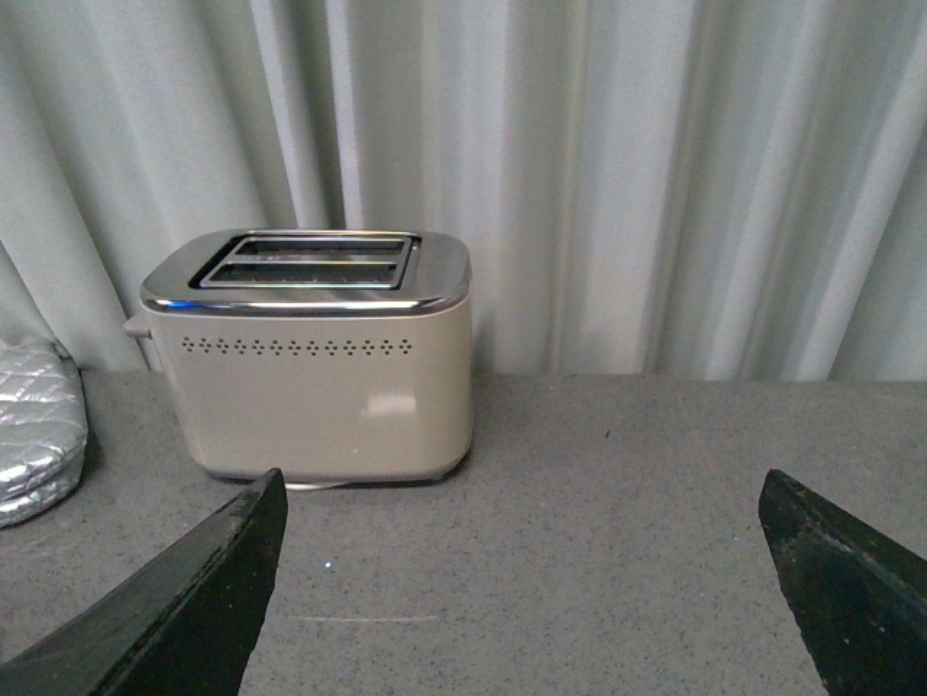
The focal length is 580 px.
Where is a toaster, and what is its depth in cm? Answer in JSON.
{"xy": [316, 348], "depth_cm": 42.2}
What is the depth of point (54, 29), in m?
0.52
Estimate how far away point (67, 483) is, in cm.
49.1
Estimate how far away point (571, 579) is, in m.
0.42
